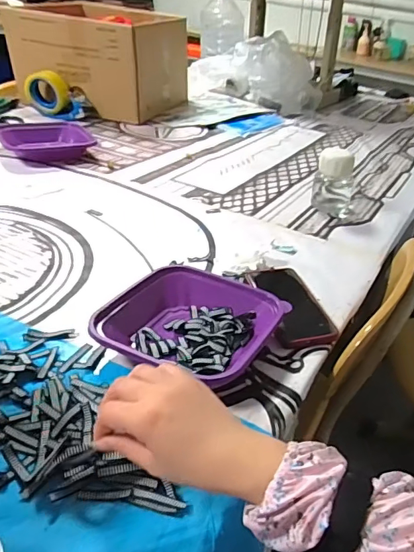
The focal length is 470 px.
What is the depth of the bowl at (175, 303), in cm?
57.9
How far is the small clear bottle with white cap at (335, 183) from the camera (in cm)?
102.1
